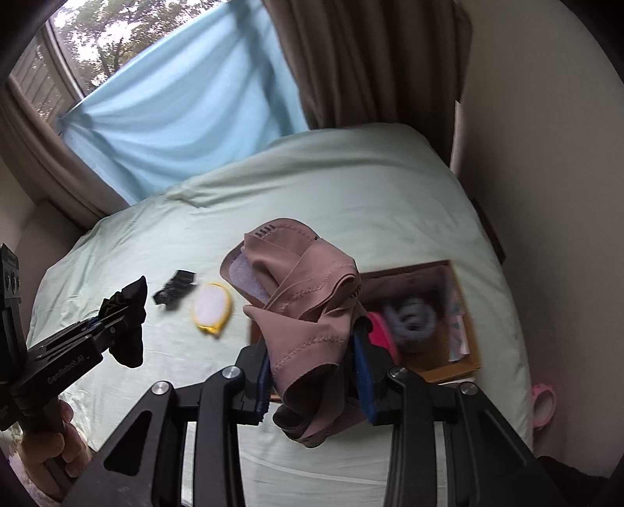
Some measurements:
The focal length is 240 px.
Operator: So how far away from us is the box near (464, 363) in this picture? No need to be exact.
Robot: 26 cm.
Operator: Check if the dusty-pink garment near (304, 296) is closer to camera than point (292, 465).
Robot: Yes.
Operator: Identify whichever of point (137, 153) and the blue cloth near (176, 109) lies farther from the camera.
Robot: Point (137, 153).
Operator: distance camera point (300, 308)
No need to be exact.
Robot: 10 cm.
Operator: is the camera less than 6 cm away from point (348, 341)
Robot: No.
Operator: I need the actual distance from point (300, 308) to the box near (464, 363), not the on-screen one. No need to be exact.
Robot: 29 cm.
